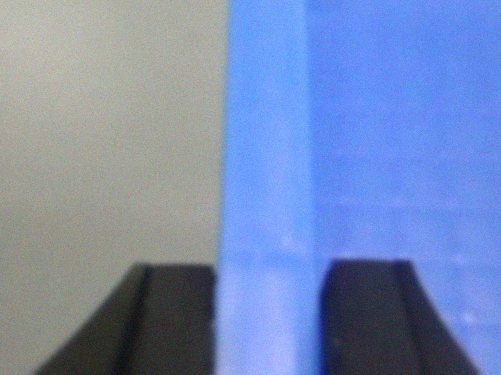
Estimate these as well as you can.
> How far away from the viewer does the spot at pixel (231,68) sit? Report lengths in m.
0.128 meters.
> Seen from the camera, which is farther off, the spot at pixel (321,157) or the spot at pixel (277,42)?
The spot at pixel (321,157).
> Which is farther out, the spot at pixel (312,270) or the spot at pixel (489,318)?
The spot at pixel (489,318).
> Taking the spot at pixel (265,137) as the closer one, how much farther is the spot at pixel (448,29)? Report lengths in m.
0.208 meters.
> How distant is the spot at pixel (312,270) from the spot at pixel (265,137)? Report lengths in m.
0.022 meters.
